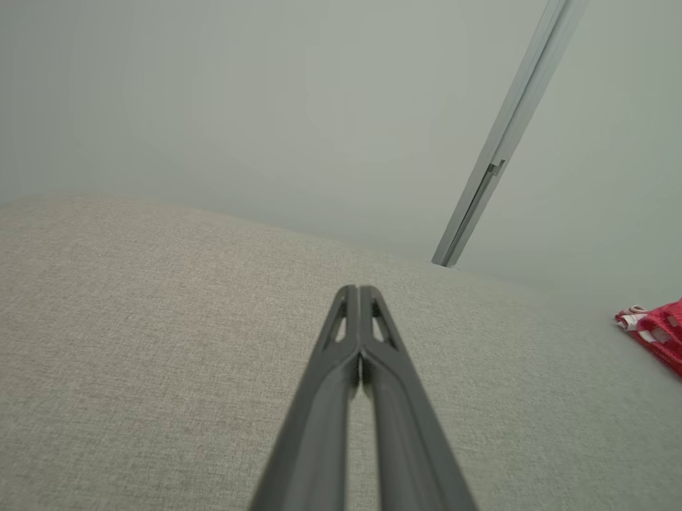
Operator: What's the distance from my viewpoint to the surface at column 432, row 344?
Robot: 11.9 inches or so.
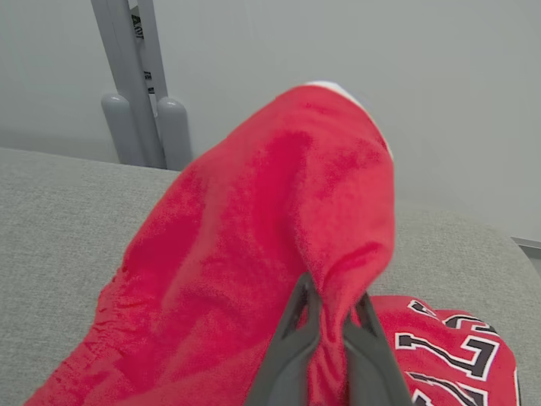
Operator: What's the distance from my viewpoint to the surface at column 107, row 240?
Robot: 10.7 inches or so.
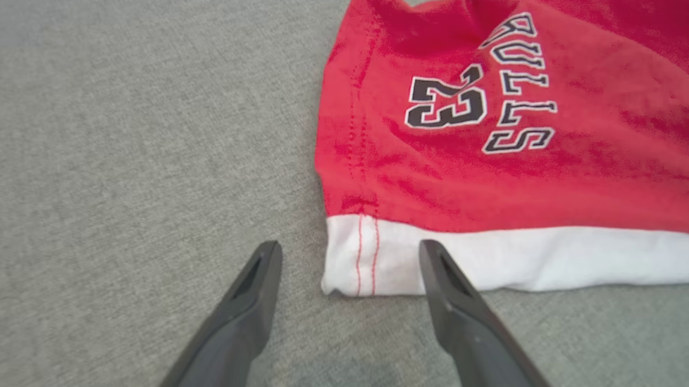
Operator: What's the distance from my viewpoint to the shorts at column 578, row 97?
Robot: 5.6 inches or so.
